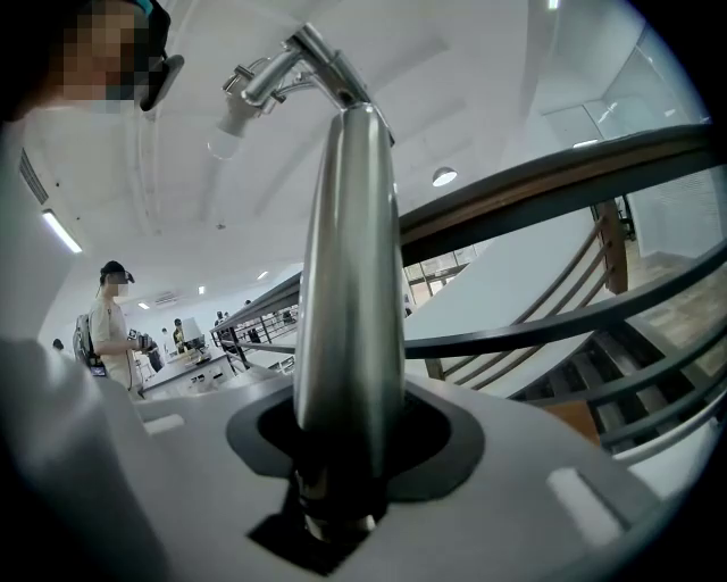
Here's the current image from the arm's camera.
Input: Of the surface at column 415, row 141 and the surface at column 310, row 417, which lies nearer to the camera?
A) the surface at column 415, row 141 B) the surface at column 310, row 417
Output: B
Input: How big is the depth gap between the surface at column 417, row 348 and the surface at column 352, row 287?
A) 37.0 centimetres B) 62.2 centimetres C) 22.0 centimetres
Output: C
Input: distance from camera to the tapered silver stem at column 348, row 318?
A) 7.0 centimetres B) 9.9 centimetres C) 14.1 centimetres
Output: A
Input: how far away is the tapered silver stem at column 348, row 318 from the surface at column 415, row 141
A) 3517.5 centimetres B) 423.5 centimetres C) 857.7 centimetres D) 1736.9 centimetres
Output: B
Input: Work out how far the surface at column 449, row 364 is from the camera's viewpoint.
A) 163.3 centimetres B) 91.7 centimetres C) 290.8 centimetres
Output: A
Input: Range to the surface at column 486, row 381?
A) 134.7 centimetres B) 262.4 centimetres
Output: A
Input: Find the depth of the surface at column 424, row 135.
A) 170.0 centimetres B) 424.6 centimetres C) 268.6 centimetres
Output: C
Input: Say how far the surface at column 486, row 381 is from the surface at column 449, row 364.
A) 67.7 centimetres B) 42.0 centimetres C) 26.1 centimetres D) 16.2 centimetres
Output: B
